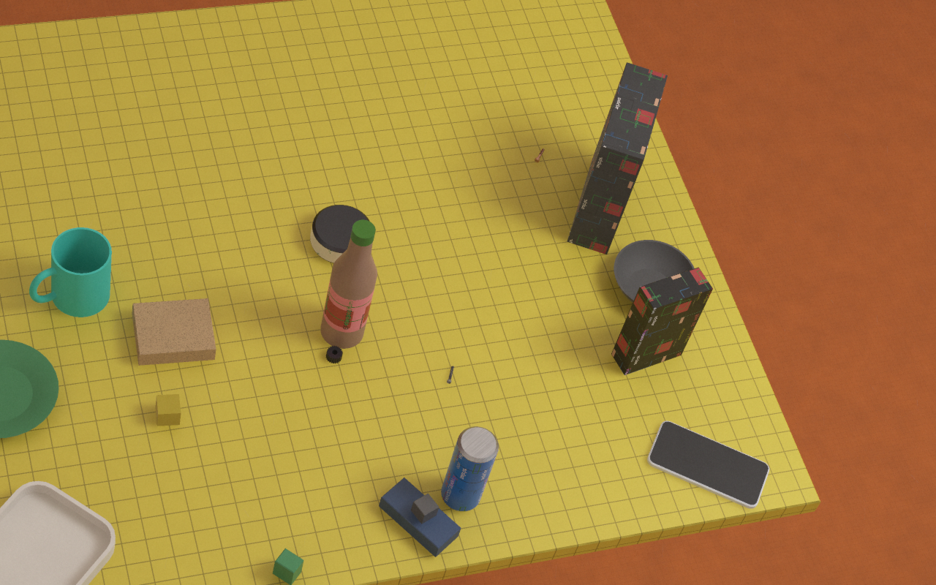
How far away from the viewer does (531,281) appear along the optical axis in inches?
107.97

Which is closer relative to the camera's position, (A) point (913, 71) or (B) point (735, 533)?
(B) point (735, 533)

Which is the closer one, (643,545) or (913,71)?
(643,545)

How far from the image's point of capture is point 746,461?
261.8 centimetres

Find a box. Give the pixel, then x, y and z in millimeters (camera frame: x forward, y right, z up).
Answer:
(617, 158), at (2630, 204, 183)

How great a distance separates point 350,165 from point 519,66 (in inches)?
13.67

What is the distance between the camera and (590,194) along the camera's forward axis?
2.701 metres

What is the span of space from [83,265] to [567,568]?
3.977 feet

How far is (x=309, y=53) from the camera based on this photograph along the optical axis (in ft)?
9.583

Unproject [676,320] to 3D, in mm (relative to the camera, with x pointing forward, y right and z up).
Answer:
(2608, 282, -38)

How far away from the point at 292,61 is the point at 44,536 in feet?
2.872

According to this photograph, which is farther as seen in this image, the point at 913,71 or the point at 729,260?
the point at 913,71

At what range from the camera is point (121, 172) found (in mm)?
2728

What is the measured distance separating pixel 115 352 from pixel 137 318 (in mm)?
54

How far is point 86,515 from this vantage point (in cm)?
239.3

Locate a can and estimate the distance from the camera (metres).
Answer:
(469, 468), 2.412 metres

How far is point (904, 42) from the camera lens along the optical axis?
14.374ft

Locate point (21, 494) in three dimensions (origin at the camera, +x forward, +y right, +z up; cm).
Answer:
(239.4, -55.6, -25.2)

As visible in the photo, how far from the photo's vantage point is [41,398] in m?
2.482
